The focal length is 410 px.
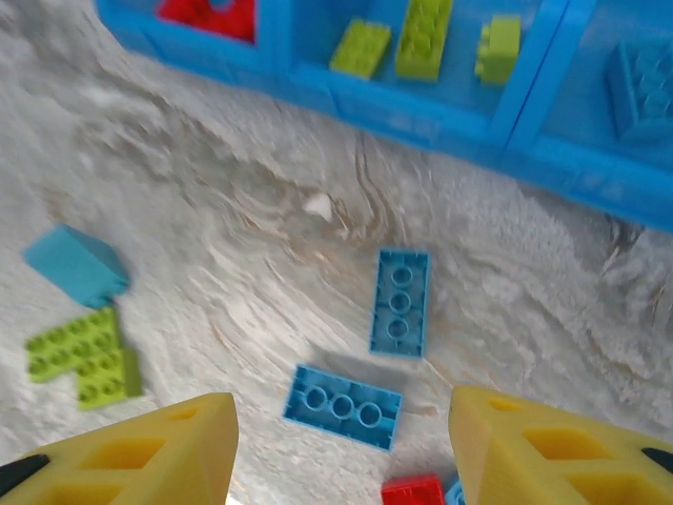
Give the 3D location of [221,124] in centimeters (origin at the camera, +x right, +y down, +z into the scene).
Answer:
(-9.3, -10.2, 32.5)

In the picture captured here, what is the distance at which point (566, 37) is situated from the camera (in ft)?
0.61

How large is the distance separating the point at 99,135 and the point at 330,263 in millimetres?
228

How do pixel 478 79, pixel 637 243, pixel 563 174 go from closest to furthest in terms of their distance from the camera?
pixel 563 174, pixel 637 243, pixel 478 79

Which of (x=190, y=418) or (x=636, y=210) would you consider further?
(x=636, y=210)

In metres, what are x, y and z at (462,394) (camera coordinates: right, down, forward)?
(0.026, 0.029, 0.085)

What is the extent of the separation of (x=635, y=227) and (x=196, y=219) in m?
0.30

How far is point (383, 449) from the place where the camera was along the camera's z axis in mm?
220

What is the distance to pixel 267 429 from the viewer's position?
253mm

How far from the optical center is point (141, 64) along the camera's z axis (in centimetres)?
35.6

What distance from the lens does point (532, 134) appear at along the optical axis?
21.8 cm

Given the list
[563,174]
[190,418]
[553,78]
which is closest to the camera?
[190,418]

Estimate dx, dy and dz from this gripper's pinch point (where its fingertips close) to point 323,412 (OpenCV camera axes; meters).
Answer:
(-0.009, 0.056, 0.140)

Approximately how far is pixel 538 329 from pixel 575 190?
8.5 cm

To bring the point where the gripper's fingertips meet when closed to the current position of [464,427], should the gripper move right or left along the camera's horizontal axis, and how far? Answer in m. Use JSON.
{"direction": "right", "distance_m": 0.025}

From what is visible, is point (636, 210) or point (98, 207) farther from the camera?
point (98, 207)

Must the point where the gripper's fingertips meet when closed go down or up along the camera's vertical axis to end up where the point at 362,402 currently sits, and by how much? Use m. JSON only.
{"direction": "down", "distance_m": 0.049}

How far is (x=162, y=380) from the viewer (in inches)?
10.66

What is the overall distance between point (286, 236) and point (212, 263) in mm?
56

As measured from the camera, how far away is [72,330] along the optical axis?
0.28m

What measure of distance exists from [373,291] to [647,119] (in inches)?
8.01

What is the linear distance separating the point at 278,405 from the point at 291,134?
195mm

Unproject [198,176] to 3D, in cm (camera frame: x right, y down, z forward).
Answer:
(-10.7, -5.9, 31.4)

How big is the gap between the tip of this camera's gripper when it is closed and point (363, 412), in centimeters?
14.7

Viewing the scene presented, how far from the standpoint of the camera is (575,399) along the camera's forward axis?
0.772ft

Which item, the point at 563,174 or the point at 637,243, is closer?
the point at 563,174

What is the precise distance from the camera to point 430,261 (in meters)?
0.27
